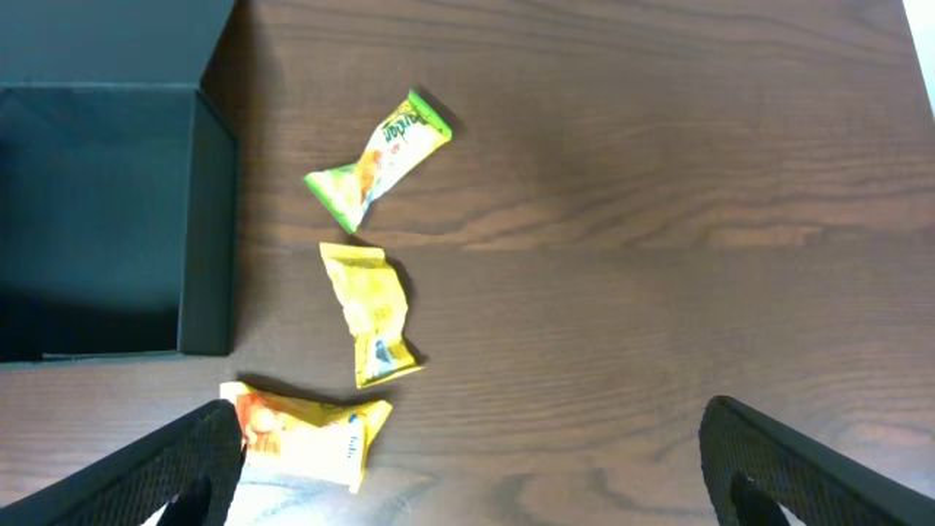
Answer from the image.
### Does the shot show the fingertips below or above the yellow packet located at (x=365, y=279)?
Below.

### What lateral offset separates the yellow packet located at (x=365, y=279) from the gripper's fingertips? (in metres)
Left by 0.074 m.

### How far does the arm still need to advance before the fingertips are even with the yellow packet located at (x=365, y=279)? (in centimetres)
24.5 cm.

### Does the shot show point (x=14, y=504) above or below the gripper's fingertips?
Below.

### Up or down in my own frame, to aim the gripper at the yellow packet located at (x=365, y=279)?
Down.

